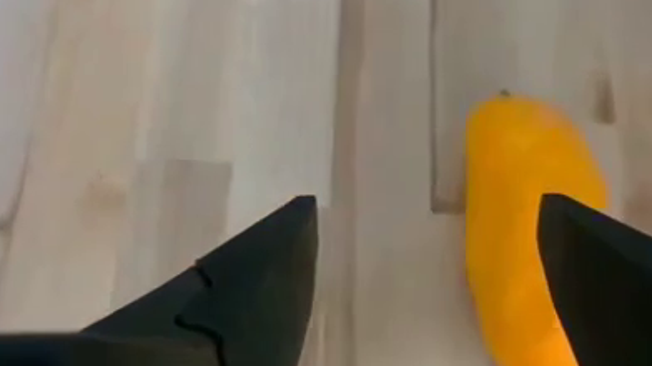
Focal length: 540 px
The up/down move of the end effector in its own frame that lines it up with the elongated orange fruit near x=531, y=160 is 24 mm down.
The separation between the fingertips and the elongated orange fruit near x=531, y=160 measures 99 mm.
